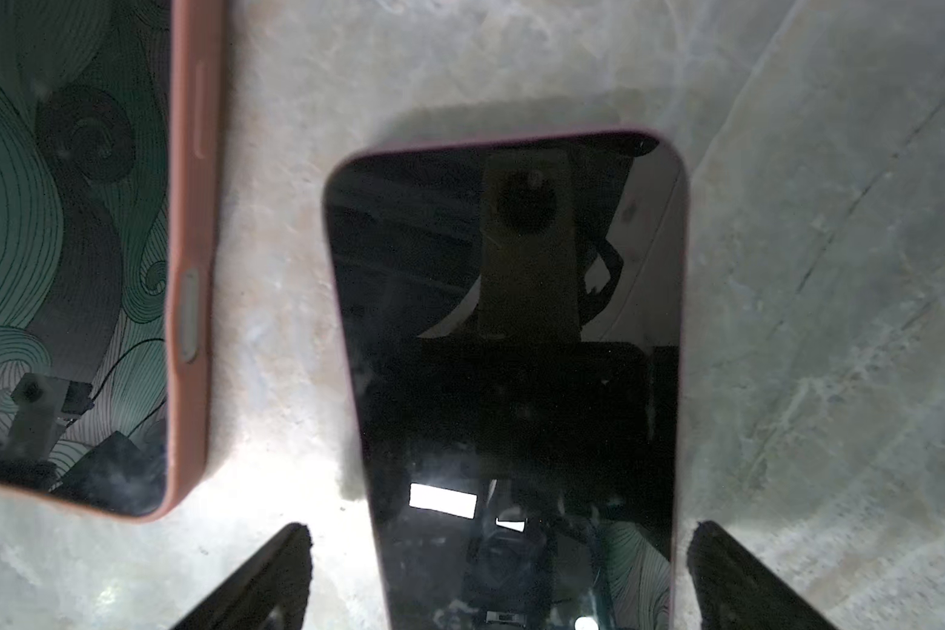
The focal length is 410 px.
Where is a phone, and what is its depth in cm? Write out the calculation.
Location: (530, 494)
Edge pixels: (356, 409), (676, 403)
Apparent size = √((676 − 356)² + (409 − 403)²) = 320 px
Real size ≈ 7.0 cm
Distance = focal length × real size / apparent size = 410 × 7.0 / 320 = 9.0 cm
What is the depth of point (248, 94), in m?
0.087
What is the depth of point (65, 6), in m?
0.077
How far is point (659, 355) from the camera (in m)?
0.085
